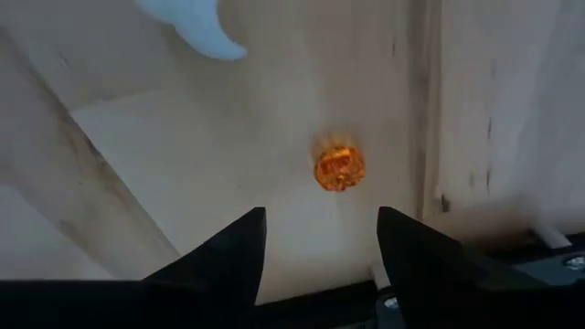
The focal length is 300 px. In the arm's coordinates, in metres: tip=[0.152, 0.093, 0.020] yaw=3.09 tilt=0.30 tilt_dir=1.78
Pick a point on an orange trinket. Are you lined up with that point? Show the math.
Orange trinket: at (340, 168)
Going straight down, the gripper lands at: (314, 164)
Offset right in the picture: about 0.012 m
Offset up in the picture: about -0.002 m
Picture right, in the arm's axes = (cos(yaw), sin(yaw)) = (cos(3.09), sin(3.09)) = (-0.999, 0.052)
Picture up, in the arm's axes = (-sin(yaw), cos(yaw)) = (-0.052, -0.999)
Move = offset right * picture right + offset up * picture up = 0.012 * (-0.999, 0.052) + (-0.002) * (-0.052, -0.999) = (-0.012, 0.003) m
New position = tip + move = (0.152, 0.093) + (-0.012, 0.003) = (0.140, 0.096) m
Distance to move = sqrt((-0.012)^2 + 0.003^2) = 0.012 m
Lined up (within 0.02 m)? 0.012 < 0.02, so yes
